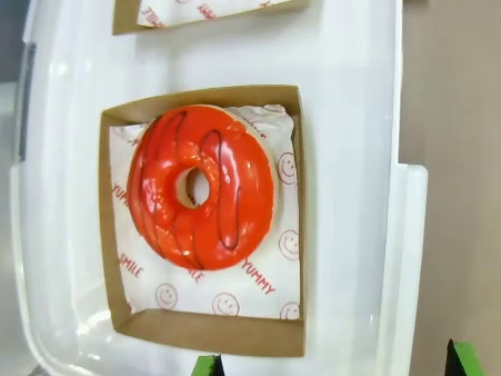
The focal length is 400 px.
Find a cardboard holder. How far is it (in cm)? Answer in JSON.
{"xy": [246, 336], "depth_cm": 23.3}
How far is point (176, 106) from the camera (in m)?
0.215
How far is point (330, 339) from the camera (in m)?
0.237
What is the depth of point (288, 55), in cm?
22.0
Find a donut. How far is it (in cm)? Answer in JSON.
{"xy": [209, 236], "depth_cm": 20.8}
